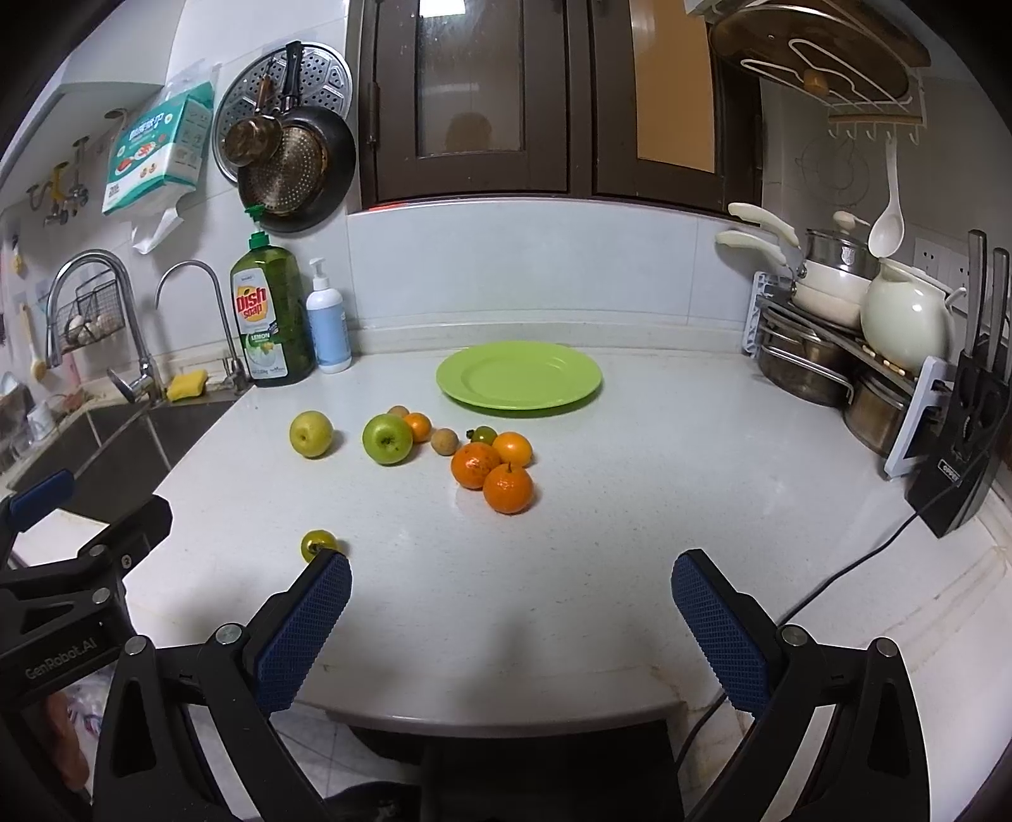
[request] Estimate the green apple located at <388, 441>'s real width, not how big it looks in the image.
[reply] 2.0 in
[request] Which is further off, the green plate located at <518, 375> or the green apple located at <388, 441>?
[reply] the green plate
[request] closest to cam between the tap located at <233, 363> and the green dish soap bottle located at <269, 303>?
[reply] the green dish soap bottle
